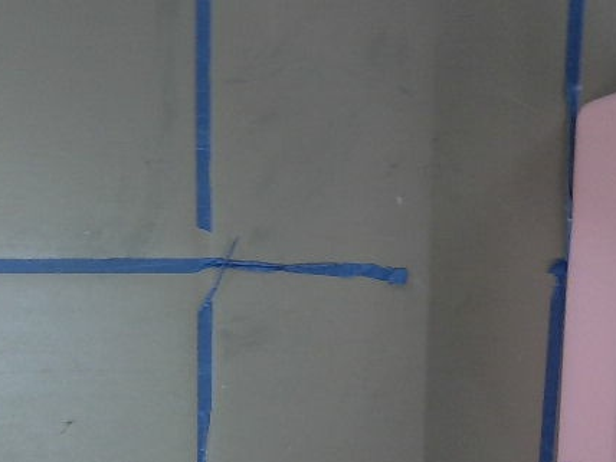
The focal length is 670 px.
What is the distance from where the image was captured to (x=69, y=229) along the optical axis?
43.1 centimetres

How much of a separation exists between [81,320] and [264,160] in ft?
0.53

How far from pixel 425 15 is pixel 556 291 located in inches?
7.90

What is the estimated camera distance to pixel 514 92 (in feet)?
1.43

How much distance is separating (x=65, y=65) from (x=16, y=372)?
206mm

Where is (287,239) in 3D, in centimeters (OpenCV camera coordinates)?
(-1.4, 0.6, 43.9)

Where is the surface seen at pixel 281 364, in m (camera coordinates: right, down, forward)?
(-0.018, 0.090, 0.449)

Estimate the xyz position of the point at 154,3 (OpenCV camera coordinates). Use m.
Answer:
(-0.096, -0.142, 0.416)

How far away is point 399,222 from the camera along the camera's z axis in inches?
17.38

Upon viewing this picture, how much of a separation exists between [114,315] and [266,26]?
21.2 centimetres

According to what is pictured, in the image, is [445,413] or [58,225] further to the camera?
[445,413]

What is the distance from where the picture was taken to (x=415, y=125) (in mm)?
434

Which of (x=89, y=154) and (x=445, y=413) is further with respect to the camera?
(x=445, y=413)

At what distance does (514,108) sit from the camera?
17.17 inches

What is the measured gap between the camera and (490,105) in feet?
1.43

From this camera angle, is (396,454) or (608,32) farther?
(396,454)

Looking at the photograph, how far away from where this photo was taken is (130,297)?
439 millimetres

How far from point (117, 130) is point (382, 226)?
182 mm

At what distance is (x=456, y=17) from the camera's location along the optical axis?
42.7 centimetres

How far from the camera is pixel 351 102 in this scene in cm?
43.0

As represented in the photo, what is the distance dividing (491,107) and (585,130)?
0.06 m
